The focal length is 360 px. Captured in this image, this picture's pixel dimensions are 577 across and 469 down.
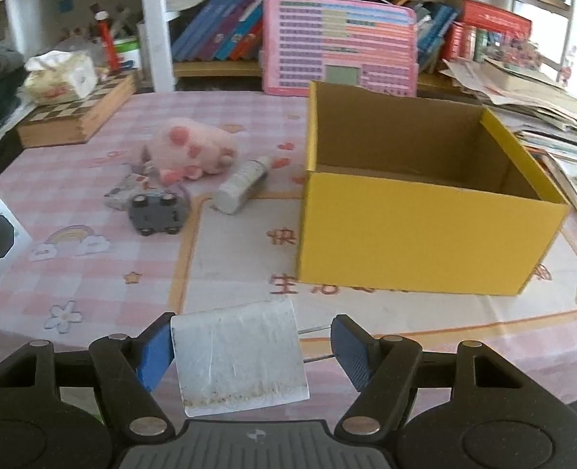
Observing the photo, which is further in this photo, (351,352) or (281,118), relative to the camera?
(281,118)

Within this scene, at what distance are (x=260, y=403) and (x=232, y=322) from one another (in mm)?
30

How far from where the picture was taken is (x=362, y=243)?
0.290 meters

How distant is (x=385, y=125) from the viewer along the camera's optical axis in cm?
43.5

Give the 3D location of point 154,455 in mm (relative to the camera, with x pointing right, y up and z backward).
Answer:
(-20, -35, -46)

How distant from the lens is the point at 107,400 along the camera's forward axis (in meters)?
0.058

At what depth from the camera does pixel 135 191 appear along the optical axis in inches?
15.99

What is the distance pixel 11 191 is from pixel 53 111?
188 mm

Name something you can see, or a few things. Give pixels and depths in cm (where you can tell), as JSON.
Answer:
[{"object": "small packet", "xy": [123, 193]}, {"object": "plush paw", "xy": [194, 148], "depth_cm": 40.7}, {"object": "toy car", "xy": [157, 212], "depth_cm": 35.2}, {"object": "small whitish block", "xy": [240, 358], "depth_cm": 11.9}, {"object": "white bottle", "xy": [242, 186], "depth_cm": 39.2}, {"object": "tabletop", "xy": [82, 271], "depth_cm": 32.1}]

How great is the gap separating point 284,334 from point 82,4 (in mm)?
1127

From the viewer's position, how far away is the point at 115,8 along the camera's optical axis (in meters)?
0.716

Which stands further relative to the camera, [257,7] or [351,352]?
[257,7]

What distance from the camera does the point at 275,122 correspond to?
23.05 inches

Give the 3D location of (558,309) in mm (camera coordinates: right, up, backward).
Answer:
(302, -82, -312)

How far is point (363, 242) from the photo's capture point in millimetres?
289

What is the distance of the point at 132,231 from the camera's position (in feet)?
1.211

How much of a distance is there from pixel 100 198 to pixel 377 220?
1.108 feet

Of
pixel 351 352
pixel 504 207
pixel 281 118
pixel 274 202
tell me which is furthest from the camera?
pixel 281 118
